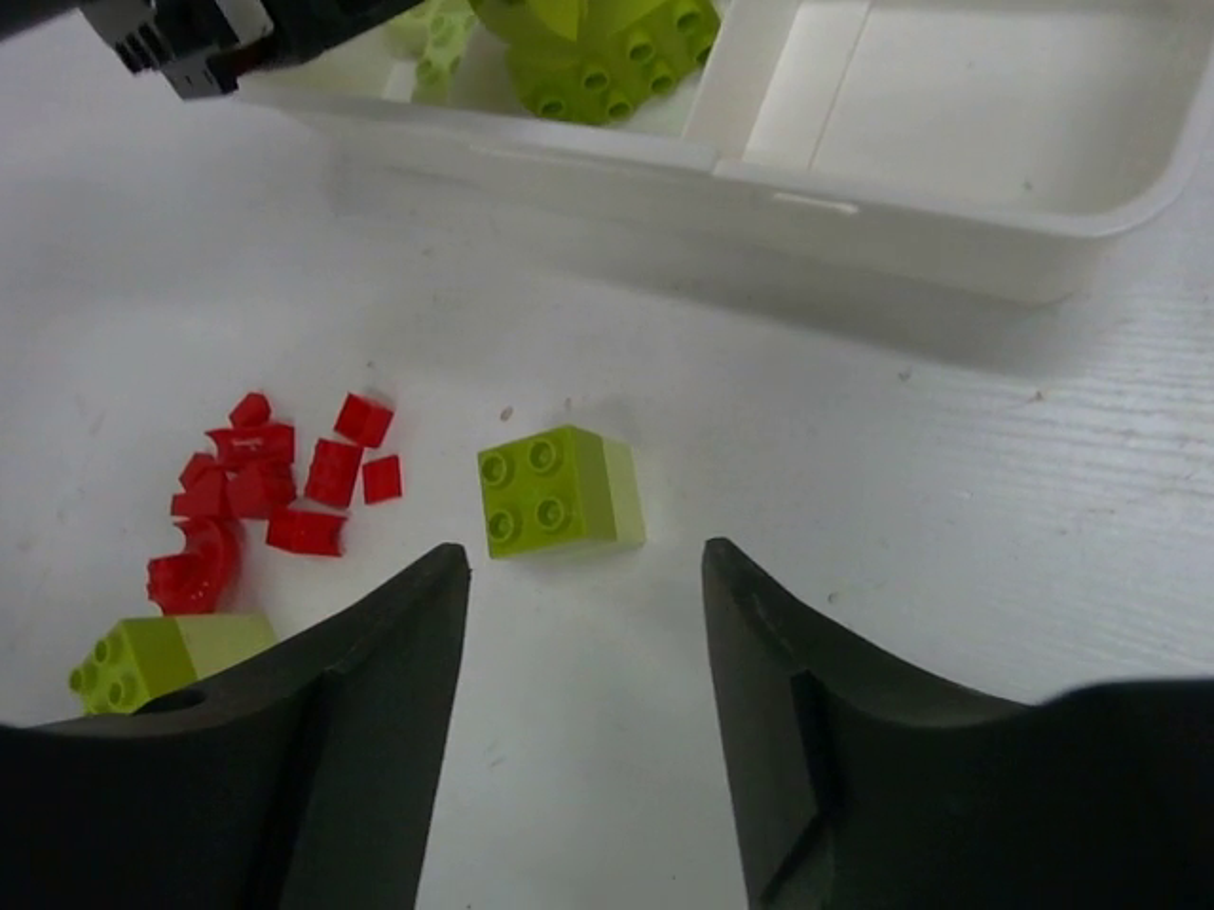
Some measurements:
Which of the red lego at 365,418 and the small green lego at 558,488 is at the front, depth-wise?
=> the small green lego
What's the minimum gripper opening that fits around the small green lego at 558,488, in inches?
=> 1.3 in
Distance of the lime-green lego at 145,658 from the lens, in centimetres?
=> 24.5 cm
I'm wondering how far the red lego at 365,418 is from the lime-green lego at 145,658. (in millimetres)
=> 107 mm
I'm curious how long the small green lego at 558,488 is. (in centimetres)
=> 4.7 cm
